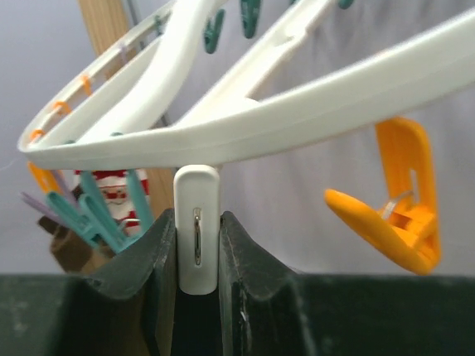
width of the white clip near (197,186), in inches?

around 0.5 inches

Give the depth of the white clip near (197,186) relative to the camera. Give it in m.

around 0.115 meters

